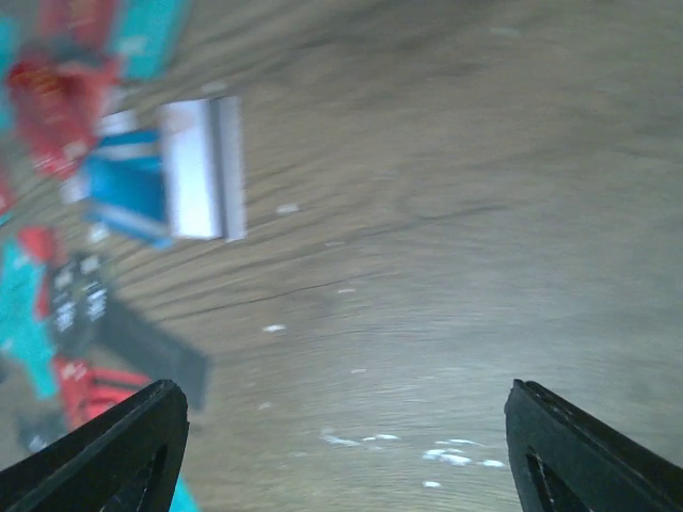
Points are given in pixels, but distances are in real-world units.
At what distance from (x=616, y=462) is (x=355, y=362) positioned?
0.623ft

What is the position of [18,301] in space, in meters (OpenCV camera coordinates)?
(-0.306, 0.043, 0.393)

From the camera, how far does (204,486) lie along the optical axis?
33.4 cm

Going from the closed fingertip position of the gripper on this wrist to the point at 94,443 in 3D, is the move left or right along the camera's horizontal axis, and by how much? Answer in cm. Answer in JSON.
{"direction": "left", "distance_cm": 4.0}

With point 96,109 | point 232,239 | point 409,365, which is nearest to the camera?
point 409,365

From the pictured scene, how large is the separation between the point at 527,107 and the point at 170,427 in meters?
0.179

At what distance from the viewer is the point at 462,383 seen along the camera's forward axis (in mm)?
219

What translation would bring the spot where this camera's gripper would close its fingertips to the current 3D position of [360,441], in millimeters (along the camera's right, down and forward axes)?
(11, 80, 162)

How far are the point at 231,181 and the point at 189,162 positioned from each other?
0.114ft

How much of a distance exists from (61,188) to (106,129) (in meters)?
0.076

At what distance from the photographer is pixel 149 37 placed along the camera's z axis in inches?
10.12

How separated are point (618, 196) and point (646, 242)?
2.2 centimetres

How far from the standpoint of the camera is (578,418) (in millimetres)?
73

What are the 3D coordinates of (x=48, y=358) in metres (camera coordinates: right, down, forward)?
(-0.277, 0.098, 0.392)

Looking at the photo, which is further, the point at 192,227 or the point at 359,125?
the point at 192,227

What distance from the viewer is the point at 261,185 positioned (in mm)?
246

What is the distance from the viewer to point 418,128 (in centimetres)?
20.0

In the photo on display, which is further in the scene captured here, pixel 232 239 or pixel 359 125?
pixel 232 239

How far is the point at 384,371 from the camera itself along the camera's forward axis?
0.238m

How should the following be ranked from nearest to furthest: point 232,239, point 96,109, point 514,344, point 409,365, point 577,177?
1. point 577,177
2. point 514,344
3. point 409,365
4. point 232,239
5. point 96,109

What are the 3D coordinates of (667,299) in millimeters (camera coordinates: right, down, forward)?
(137, 18, 172)

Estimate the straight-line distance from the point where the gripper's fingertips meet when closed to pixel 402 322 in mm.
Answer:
135

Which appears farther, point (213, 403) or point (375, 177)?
point (213, 403)

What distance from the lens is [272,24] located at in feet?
0.725

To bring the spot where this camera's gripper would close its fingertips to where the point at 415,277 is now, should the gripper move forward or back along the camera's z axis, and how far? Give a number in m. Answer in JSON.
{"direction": "forward", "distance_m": 0.122}

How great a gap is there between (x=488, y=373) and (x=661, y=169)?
4.66 inches

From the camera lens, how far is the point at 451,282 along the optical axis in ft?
0.689
